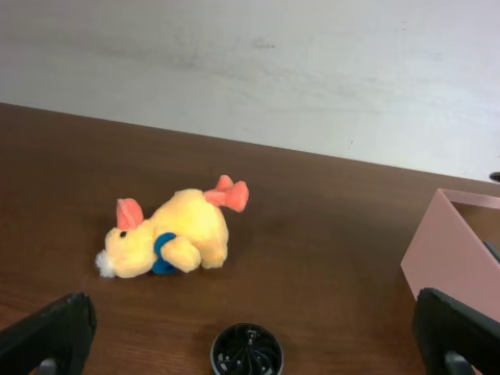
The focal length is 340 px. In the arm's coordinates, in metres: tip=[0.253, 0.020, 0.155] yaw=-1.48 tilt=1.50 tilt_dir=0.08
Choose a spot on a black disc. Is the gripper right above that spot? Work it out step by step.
Black disc: pixel (247, 353)
Where the gripper would land: below the picture
Offset right in the picture ≈ 0.014 m
Offset up in the picture ≈ 0.077 m
Picture right, in the arm's axes = (cos(yaw), sin(yaw)) = (cos(-1.48), sin(-1.48)) = (0.091, -0.996)
Picture up, in the arm's axes = (-sin(yaw), cos(yaw)) = (0.996, 0.091)
Move = offset right · picture right + offset up · picture up = 0.014 · (0.091, -0.996) + 0.077 · (0.996, 0.091) = (0.078, -0.007) m
Target = tip + move = (0.253, 0.020) + (0.078, -0.007) = (0.331, 0.013) m
Distance to move = √(0.078² + (-0.007)²) = 0.078 m
Lined up (within 0.02 m)? 0.078 ≥ 0.02, so no
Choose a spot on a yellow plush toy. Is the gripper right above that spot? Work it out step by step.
Yellow plush toy: pixel (164, 244)
Where the gripper would land: below the picture
Offset right in the picture ≈ -0.064 m
Offset up in the picture ≈ 0.162 m
Picture right, in the arm's axes = (cos(yaw), sin(yaw)) = (cos(-1.48), sin(-1.48)) = (0.091, -0.996)
Picture up, in the arm's axes = (-sin(yaw), cos(yaw)) = (0.996, 0.091)
Move = offset right · picture right + offset up · picture up = -0.064 · (0.091, -0.996) + 0.162 · (0.996, 0.091) = (0.156, 0.078) m
Target = tip + move = (0.253, 0.020) + (0.156, 0.078) = (0.409, 0.098) m
Distance to move = √(0.156² + 0.078²) = 0.174 m
Lined up (within 0.02 m)? 0.174 ≥ 0.02, so no
